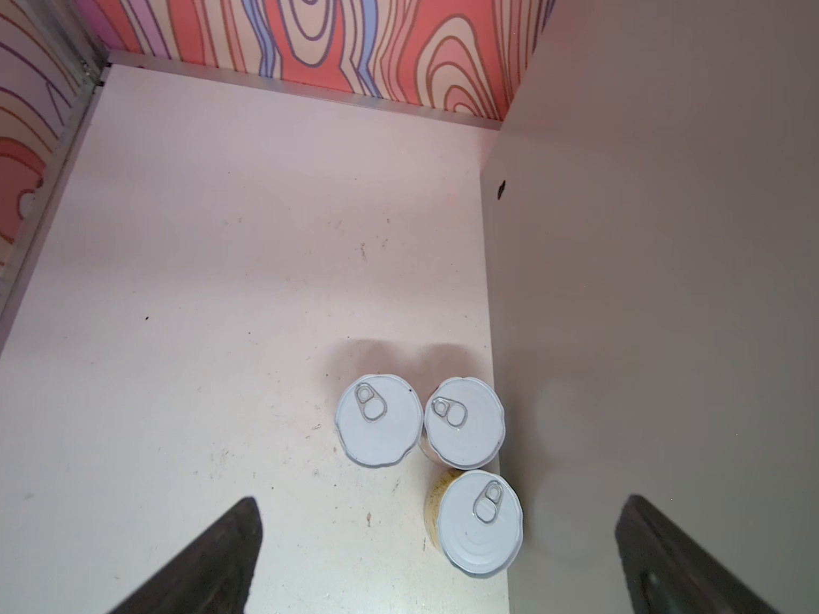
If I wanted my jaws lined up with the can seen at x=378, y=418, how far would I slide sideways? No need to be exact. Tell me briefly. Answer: I'd say 5cm left.
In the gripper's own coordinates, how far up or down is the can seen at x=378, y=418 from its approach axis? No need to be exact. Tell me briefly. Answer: You'd move 12cm down.
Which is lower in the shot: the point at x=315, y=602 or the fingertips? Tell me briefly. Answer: In the shot, the point at x=315, y=602 appears lower than the fingertips.
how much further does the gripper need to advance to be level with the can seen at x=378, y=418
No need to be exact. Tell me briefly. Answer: Approximately 18cm.
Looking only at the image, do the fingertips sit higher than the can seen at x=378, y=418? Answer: No.
